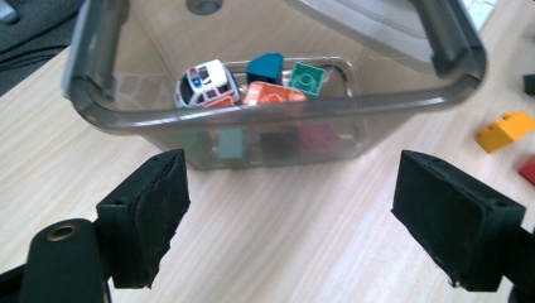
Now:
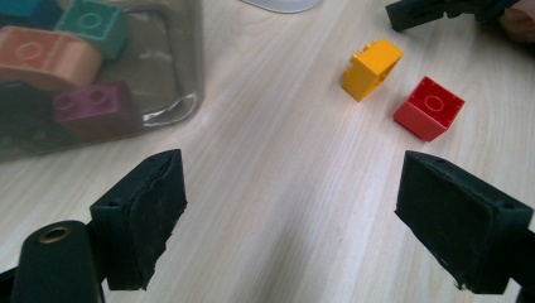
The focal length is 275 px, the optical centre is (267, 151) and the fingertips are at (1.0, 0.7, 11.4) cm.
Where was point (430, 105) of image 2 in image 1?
out of view
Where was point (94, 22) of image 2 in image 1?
[308, 80]
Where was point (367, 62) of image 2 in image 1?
[508, 130]
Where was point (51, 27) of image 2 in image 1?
[280, 83]
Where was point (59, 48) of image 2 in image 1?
[291, 99]
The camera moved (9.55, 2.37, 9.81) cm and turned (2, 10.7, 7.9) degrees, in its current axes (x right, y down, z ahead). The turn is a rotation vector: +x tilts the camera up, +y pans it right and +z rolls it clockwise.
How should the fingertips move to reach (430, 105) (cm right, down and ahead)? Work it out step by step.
Same point in image 1: out of view, so can't triangulate
Depth by eye ≈ 19.4 cm
Right of the camera = (x − centre x) × depth / focal length = (430 − 267) × 19.4 / 275 = 11.5 cm
Down from the camera = (y − centre y) × depth / focal length = (105 − 151) × 19.4 / 275 = -3.2 cm
Offset = (right, down, depth) − fingertips = (11.5, -3.2, 19.4) − (1.0, 0.7, 11.4) = (10.5, -3.9, 8.0) cm
Would closing now pinch that exact spot? no
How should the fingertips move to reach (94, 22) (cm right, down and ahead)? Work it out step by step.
Same point in image 1: (308, 80)
Lens distortion: small
Without the rotation = (308, 80) rotated by (-2, -10.7, -7.9) degrees = (247, 89)
Parallax in x = 247 − 94 = 153 px
Pixels from centre = 247 − 267 = -20 px
Depth = (focal length × move right − pixels from centre × move ahead) / parallax = (275 × 9.55 − (-20) × 9.81) / 153 = (2626.25 − (-196.2)) / 153 = 2822.45 / 153 = 18.4 cm
Right of the camera ≈ -11.7 cm
Down from the camera ≈ -8.8 cm
Offset = (right, down, depth) − fingertips = (-11.7, -8.8, 18.4) − (1.0, 0.7, 11.4) = (-12.7, -9.5, 7.0) cm
Would closing now pinch that exact spot? no
